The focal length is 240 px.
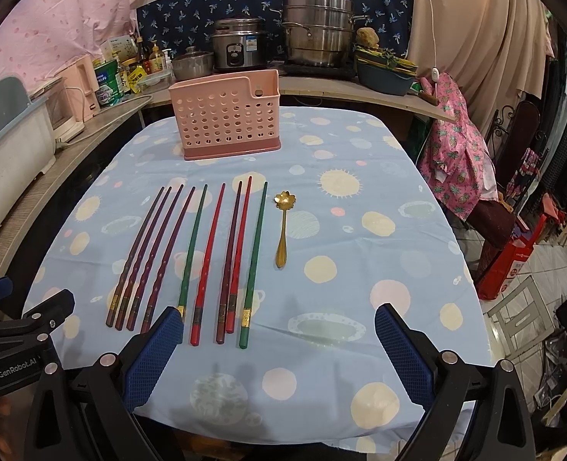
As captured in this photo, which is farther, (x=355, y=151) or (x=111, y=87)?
(x=111, y=87)

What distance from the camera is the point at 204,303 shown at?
229mm

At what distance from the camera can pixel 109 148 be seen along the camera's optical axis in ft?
1.92

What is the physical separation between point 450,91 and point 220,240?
1.14m

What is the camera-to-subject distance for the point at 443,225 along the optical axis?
301mm

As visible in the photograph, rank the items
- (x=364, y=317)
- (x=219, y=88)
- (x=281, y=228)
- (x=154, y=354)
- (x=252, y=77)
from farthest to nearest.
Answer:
(x=252, y=77) → (x=219, y=88) → (x=281, y=228) → (x=364, y=317) → (x=154, y=354)

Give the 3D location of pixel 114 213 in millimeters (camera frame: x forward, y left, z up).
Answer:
(324, 280, 32)

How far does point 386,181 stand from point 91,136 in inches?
27.43

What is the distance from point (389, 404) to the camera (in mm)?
156

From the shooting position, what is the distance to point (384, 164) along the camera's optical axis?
1.315ft

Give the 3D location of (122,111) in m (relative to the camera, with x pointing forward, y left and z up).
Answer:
(0.535, 0.487, 0.371)

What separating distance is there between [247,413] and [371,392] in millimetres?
111

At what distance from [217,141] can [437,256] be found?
0.40 m

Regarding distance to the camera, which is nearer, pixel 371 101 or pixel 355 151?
pixel 355 151

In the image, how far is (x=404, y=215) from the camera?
1.027ft

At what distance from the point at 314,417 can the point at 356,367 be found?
60 millimetres

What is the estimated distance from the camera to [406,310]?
8.65 inches

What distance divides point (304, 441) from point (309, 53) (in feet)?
3.35

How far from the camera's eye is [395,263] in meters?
0.26

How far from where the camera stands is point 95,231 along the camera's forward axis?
0.979 ft

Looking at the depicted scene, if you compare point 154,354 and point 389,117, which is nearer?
point 154,354

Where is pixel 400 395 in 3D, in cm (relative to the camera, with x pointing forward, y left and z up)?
(16.0, -10.9, -15.0)

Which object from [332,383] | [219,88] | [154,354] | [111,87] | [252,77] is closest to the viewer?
[154,354]
